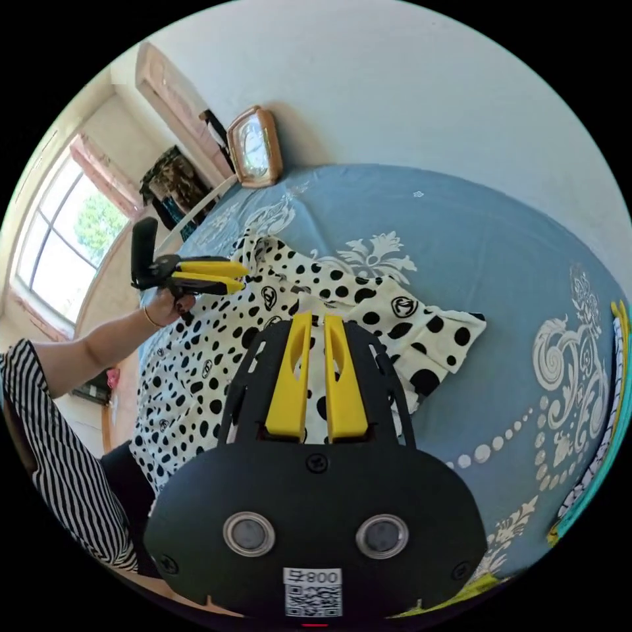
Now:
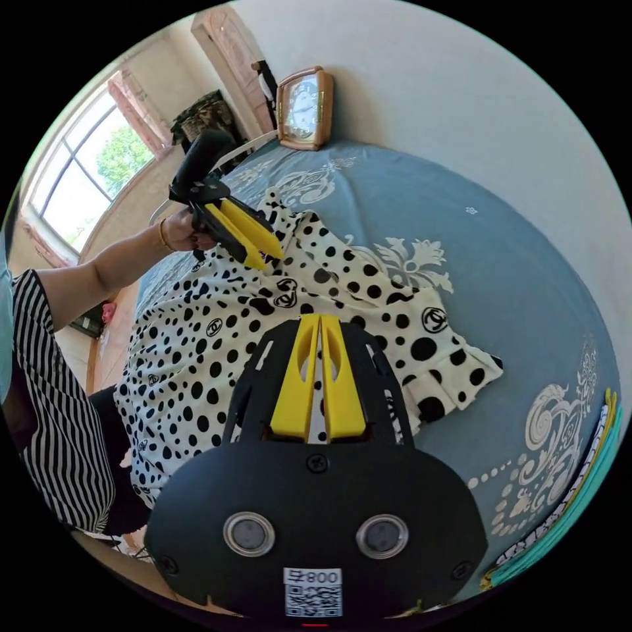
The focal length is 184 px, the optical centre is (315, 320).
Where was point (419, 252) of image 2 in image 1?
[378, 245]
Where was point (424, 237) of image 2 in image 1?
[380, 231]
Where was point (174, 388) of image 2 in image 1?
[183, 431]
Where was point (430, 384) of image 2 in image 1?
[416, 358]
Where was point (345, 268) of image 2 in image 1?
[315, 280]
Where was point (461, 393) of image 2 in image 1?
[450, 357]
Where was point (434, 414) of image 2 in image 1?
[429, 385]
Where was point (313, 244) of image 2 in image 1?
[284, 267]
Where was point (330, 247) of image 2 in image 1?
[299, 266]
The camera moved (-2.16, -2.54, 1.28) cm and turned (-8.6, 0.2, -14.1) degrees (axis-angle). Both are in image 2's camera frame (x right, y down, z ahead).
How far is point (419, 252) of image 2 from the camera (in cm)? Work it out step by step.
Same point in image 1: (378, 245)
Lens distortion: too large to triangulate
Estimated depth ≈ 21.0 cm
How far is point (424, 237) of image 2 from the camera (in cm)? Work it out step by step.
Same point in image 1: (380, 231)
Lens distortion: too large to triangulate
Estimated depth ≈ 21.6 cm
